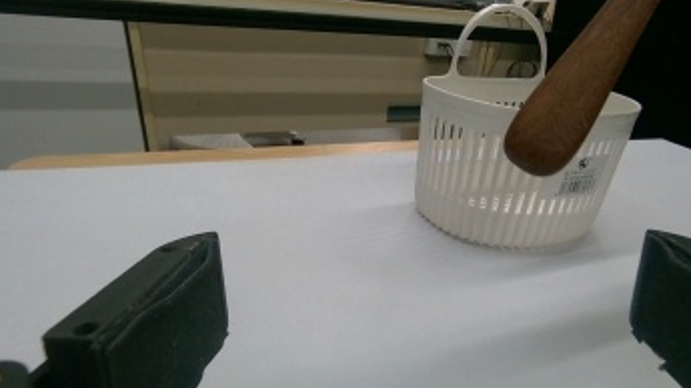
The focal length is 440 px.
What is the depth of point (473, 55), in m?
1.60
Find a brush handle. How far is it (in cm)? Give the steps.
Location: (583, 77)
Opposite edges: (564, 54), (614, 87)
Span in pixels = √((614 - 564)² + (87 - 54)²) = 60 px
Actual span ≈ 2.5 cm
Distance = focal length × actual span / span in pixels = 440 × 2.5 / 60 = 18.3 cm
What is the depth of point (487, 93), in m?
0.36
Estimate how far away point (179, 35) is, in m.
1.22
